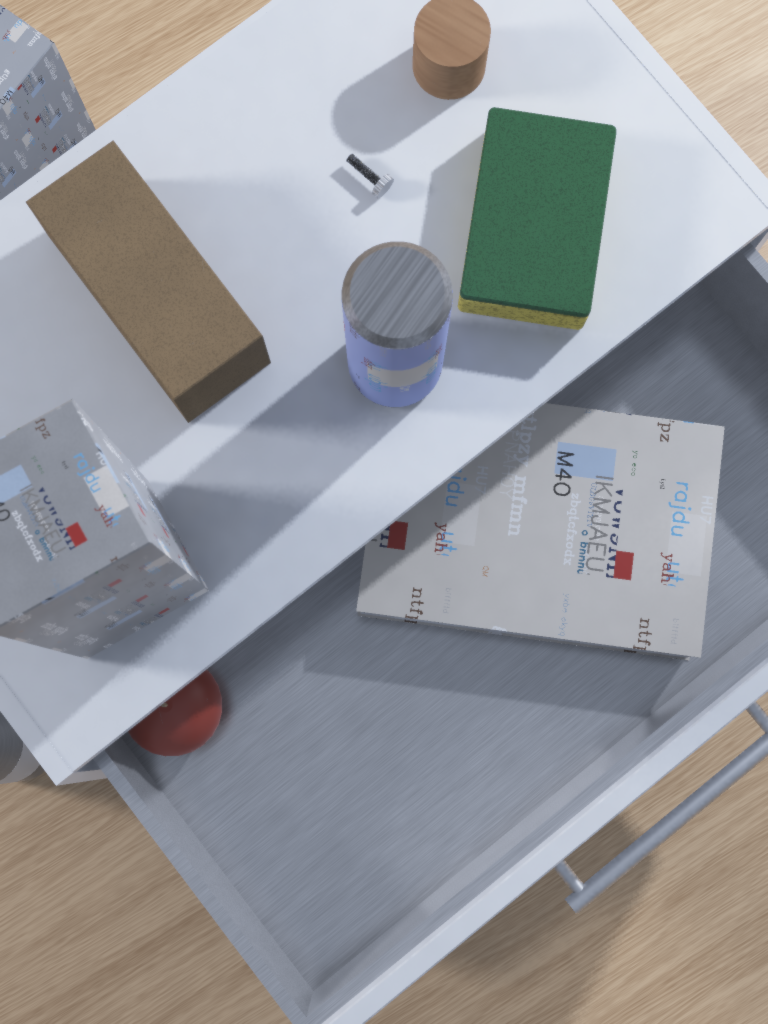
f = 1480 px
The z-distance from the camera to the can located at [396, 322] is 698 mm.
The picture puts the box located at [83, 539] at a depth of 612 mm.
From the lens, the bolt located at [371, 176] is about 840 mm away.
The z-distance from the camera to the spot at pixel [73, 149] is 852 mm.
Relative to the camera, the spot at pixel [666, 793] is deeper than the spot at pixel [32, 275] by 321 mm.
